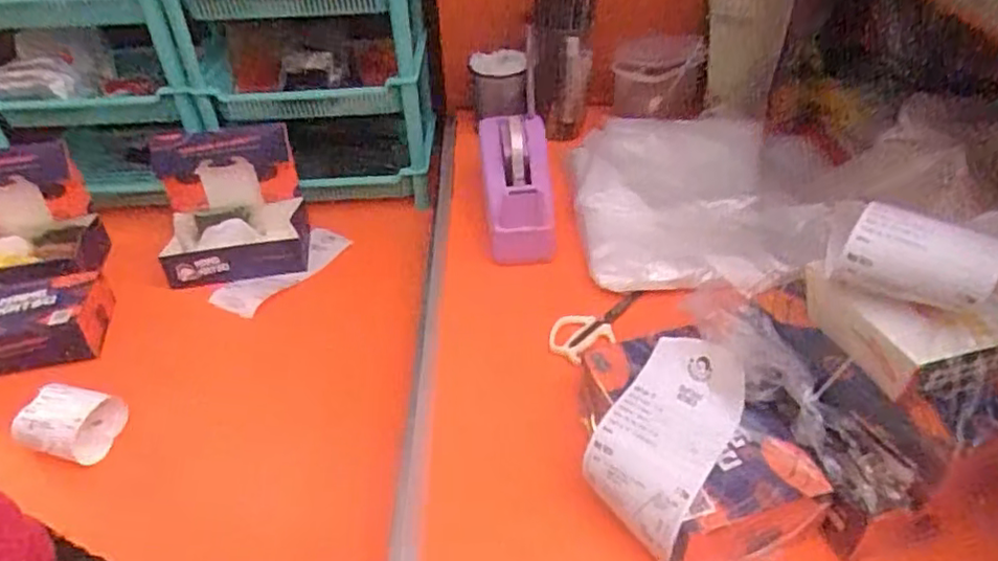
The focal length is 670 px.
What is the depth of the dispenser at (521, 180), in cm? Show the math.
Edges: (510, 115), (525, 263)
True size ≈ 16.7 cm
Size in pixels = sqrt((525 - 510)^2 + (263 - 115)^2) = 149 px
Distance = focal length * true size / size in pixels = 670 * 16.7 / 149 = 75.1 cm
